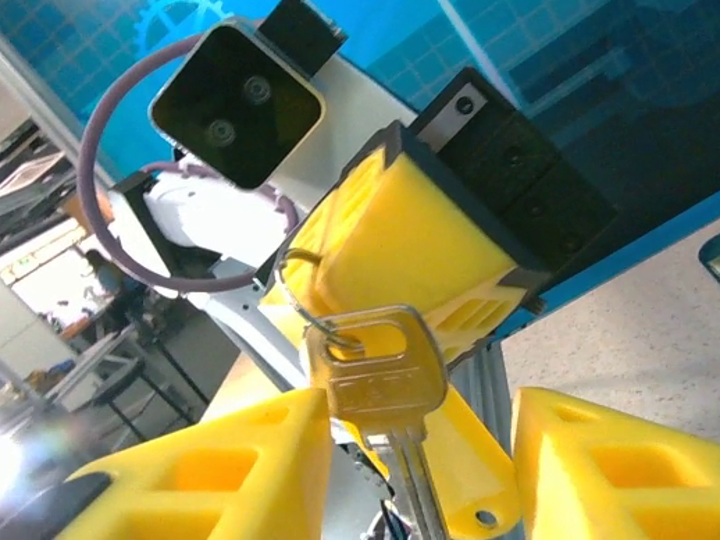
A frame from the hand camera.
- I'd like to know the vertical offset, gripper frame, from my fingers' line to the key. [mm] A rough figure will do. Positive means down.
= -8
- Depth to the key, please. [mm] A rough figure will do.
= 89
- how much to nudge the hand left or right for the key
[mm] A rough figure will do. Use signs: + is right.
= -6
